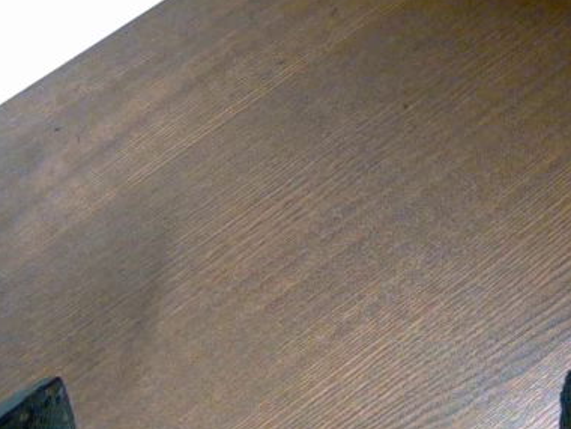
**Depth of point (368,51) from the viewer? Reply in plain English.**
Point (368,51) has a depth from the camera of 39.5 cm.

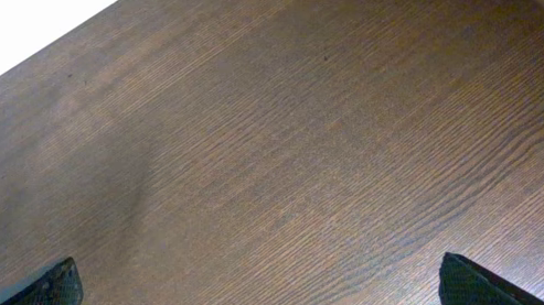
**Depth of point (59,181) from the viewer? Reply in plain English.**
Point (59,181) has a depth from the camera of 34.8 cm.

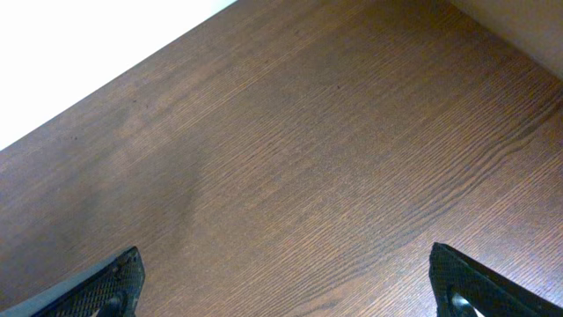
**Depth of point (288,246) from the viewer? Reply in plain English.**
Point (288,246) has a depth from the camera of 31.0 cm.

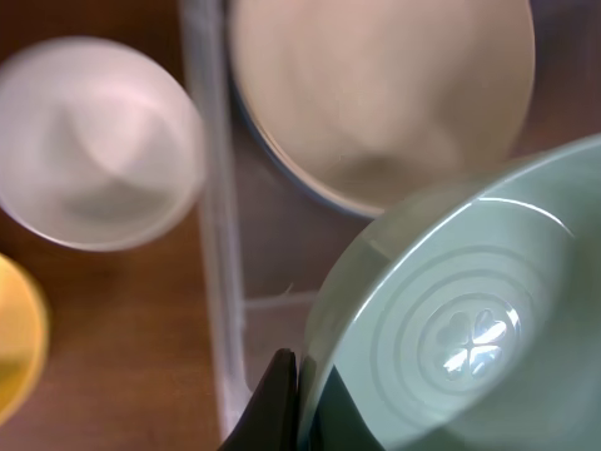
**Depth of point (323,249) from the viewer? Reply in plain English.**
Point (323,249) has a depth from the camera of 31.7 cm.

